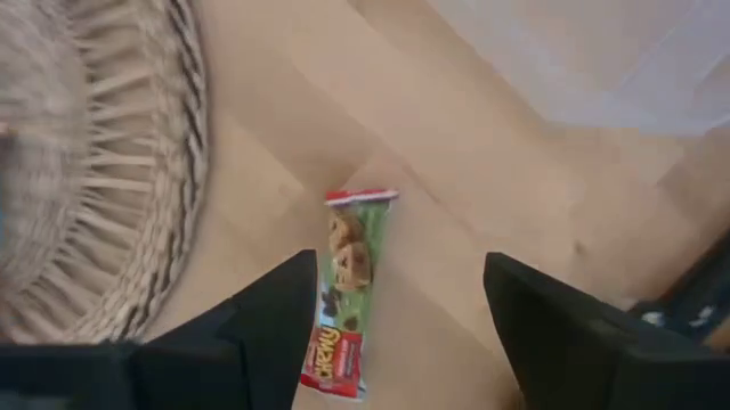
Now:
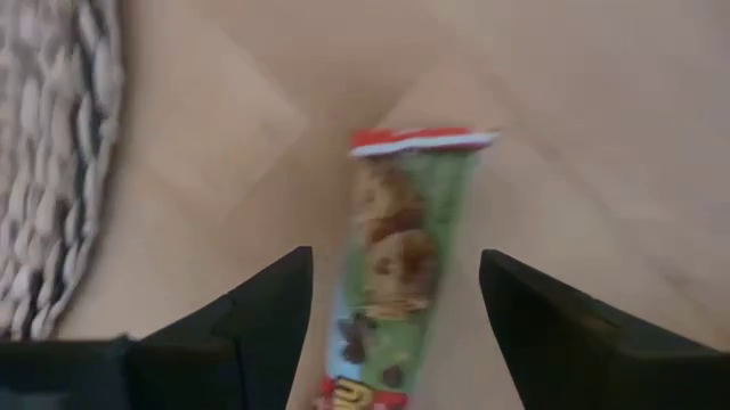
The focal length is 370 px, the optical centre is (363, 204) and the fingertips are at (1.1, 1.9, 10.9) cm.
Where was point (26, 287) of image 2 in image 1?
[148, 282]
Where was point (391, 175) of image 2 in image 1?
[346, 214]
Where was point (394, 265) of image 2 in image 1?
[348, 261]
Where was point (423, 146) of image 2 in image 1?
[360, 199]
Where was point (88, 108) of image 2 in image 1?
[190, 184]
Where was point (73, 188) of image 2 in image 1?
[178, 226]
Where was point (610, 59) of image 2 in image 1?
[460, 150]
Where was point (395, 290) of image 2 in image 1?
[350, 275]
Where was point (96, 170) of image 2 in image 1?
[191, 216]
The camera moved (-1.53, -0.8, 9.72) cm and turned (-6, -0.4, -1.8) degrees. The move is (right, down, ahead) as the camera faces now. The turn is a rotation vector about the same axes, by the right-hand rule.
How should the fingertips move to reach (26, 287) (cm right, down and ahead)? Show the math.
In image 1: (148, 282)
Lens distortion: small
Without the rotation = (148, 282) rotated by (6, 0.4, 1.8) degrees = (153, 235)
Disparity in x = 153 - 26 = 127 px
Pixels from centre = 153 - 363 = -210 px
Depth = (focal length * move right - pixels from centre * move ahead) / disparity = (370 * (-1.53) - (-210) * 9.72) / 127 = (-566.1 - (-2041.2)) / 127 = 1475.1 / 127 = 11.6 cm
Right of the camera = (x - centre x) * depth / focal length = (26 - 363) * 11.6 / 370 = -10.6 cm
Down from the camera = (y - centre y) * depth / focal length = (287 - 204) * 11.6 / 370 = 2.6 cm
From the fingertips = (right, down, depth) - fingertips = (-10.6, 2.6, 11.6) - (1.1, 1.9, 10.9) = (-11.7, 0.7, 0.7) cm
Between the fingers? no
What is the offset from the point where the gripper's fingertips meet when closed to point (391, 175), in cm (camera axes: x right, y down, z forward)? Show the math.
In image 1: (346, 214)
Lens distortion: small
Without the rotation = (346, 214) rotated by (6, 0.4, 1.8) degrees = (349, 175)
Disparity in x = 349 - 391 = -42 px
Pixels from centre = 349 - 363 = -14 px
Depth = (focal length * move right - pixels from centre * move ahead) / disparity = (370 * (-1.53) - (-14) * 9.72) / (-42) = (-566.1 - (-136.08)) / (-42) = -430.02 / (-42) = 10.2 cm
Right of the camera = (x - centre x) * depth / focal length = (391 - 363) * 10.2 / 370 = 0.8 cm
Down from the camera = (y - centre y) * depth / focal length = (175 - 204) * 10.2 / 370 = -0.8 cm
From the fingertips = (right, down, depth) - fingertips = (0.8, -0.8, 10.2) - (1.1, 1.9, 10.9) = (-0.3, -2.7, -0.7) cm
Between the fingers? no
